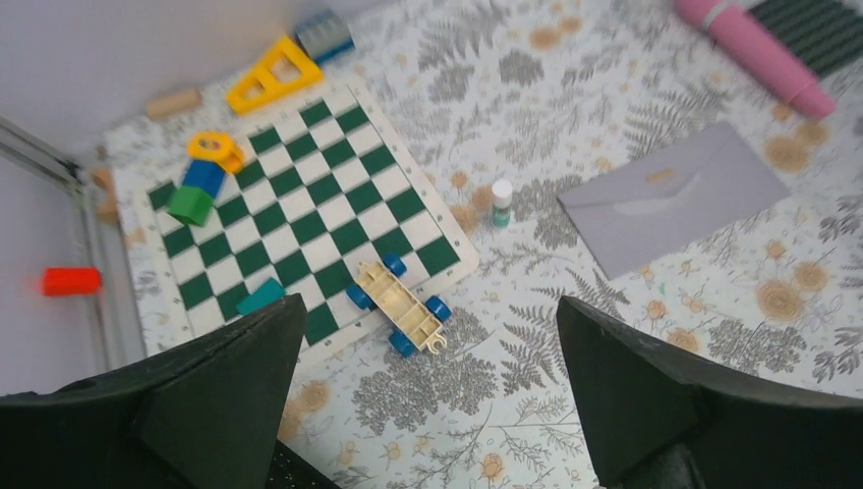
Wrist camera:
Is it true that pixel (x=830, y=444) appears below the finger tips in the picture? yes
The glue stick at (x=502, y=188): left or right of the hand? right
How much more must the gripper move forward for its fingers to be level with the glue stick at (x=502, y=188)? 22.7 cm
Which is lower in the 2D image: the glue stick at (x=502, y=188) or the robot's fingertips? the robot's fingertips
